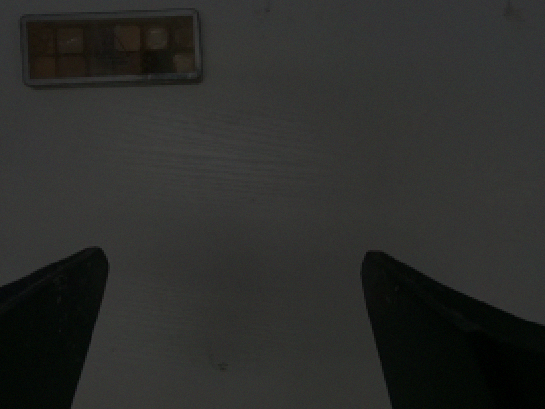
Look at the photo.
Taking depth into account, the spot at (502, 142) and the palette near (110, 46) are 305 mm apart.
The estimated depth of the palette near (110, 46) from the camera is 306 mm.
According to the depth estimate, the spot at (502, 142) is 347 mm from the camera.
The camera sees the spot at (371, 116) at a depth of 336 mm.
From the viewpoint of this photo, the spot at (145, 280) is 321 mm away.
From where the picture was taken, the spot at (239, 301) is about 328 mm away.
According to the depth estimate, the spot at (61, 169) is 313 mm from the camera.
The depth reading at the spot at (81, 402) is 318 mm.
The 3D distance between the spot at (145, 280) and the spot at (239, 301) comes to 73 mm.
